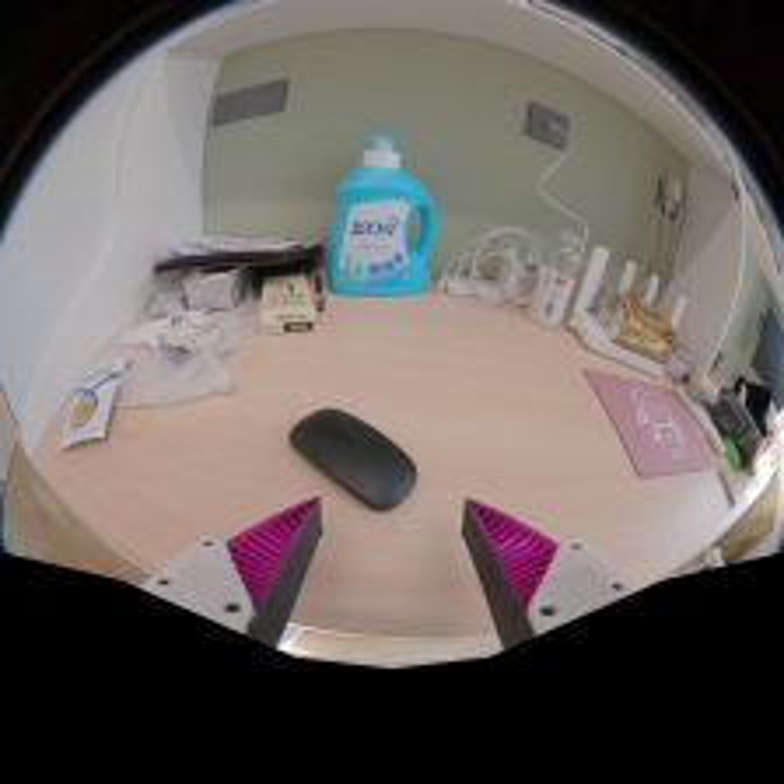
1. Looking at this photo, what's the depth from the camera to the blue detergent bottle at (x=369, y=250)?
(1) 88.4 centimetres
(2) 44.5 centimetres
2
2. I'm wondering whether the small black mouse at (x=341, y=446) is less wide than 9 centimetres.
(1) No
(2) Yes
2
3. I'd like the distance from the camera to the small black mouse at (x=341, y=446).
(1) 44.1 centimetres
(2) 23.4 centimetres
2
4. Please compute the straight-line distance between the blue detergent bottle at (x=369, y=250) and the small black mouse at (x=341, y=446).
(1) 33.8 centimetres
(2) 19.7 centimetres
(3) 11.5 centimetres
1
